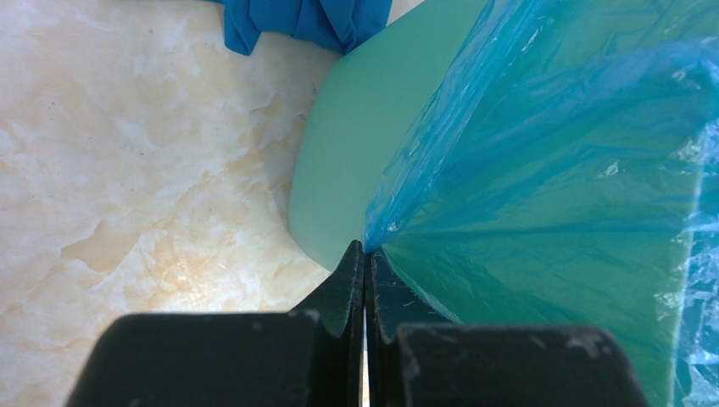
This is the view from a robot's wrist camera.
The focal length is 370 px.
How far away does the point at column 249, row 261 sit from the point where this was shot?
Answer:
About 0.285 m
Based on this photo, what's the distance between the point at column 676, row 60 and the point at column 249, row 261?
Answer:
About 0.287 m
Which lies at a shorter distance from the camera: the point at column 355, row 69 or the point at column 676, row 60?
Answer:
The point at column 676, row 60
For this image, is the point at column 308, row 132 less than 0.4 m away from the camera? Answer yes or no.
Answer:
Yes
Looking at this photo, what's the depth of the point at column 142, row 252?
Answer:
About 0.246 m
